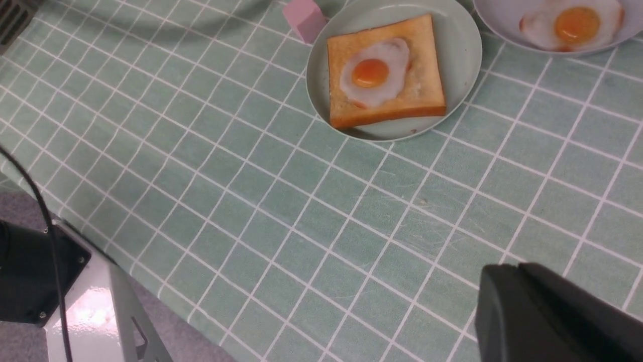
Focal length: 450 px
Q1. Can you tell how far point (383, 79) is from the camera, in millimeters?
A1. Roughly 468mm.

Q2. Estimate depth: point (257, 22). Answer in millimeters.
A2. 596mm, roughly.

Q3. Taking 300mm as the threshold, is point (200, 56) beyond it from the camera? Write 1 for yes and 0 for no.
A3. 1

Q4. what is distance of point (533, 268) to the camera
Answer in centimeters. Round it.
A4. Somewhere near 10cm.

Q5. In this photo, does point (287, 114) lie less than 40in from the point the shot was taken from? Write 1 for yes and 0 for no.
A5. 1

